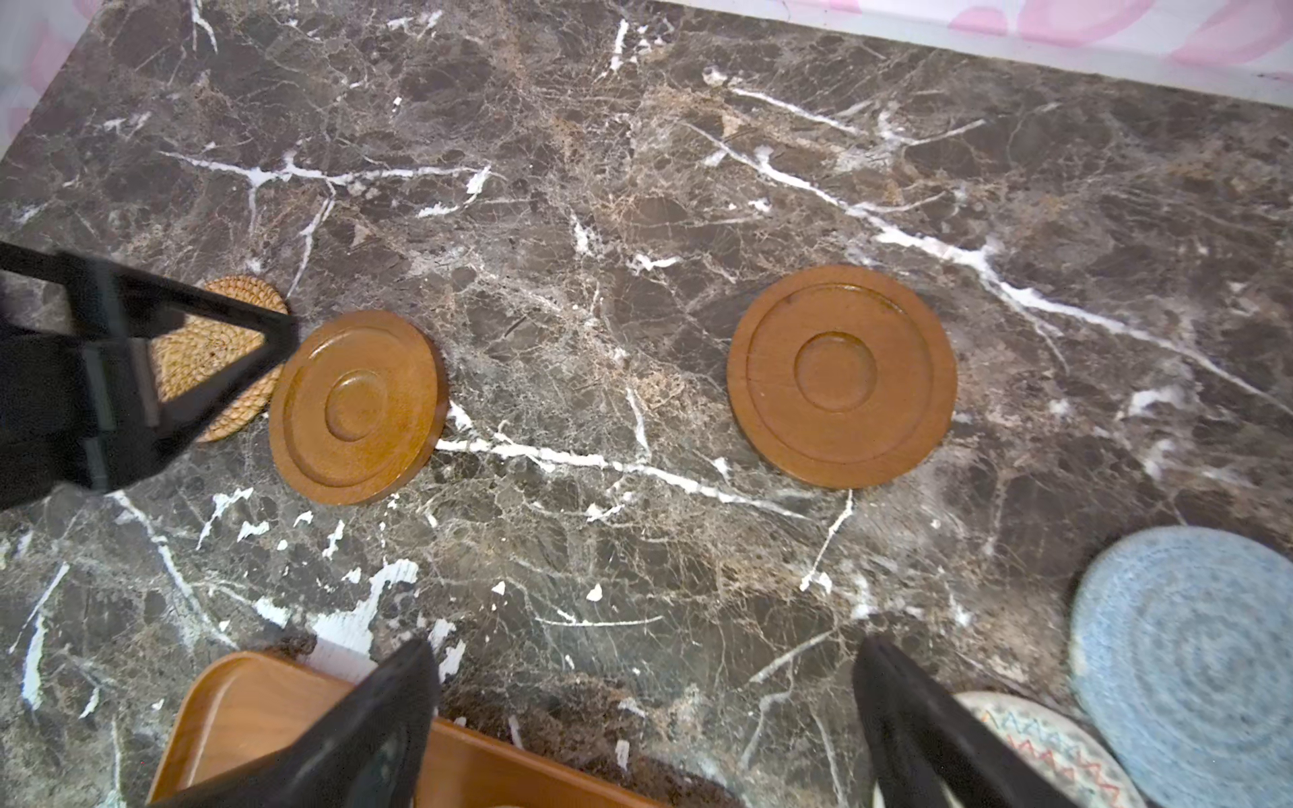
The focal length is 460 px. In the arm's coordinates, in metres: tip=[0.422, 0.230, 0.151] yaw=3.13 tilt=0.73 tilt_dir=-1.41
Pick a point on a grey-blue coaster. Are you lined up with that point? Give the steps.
Grey-blue coaster: pixel (1182, 607)
Spot straight below the gripper: (680, 582)
Error right in the picture ≈ 0.212 m
Error up in the picture ≈ -0.008 m
Picture right, in the arm's axes = (cos(yaw), sin(yaw)) = (cos(3.13), sin(3.13)) = (-1.000, 0.012)
Picture up, in the arm's axes = (-sin(yaw), cos(yaw)) = (-0.012, -1.000)
Move = error right × picture right + error up × picture up = 0.212 × (-1.000, 0.012) + (-0.008) × (-0.012, -1.000) = (-0.212, 0.011) m
Target = tip + move = (0.422, 0.230) + (-0.212, 0.011) = (0.210, 0.241) m
Length of the move = √((-0.212)² + 0.011²) = 0.212 m
Lined up (within 0.02 m)? 0.212 ≥ 0.02, so no
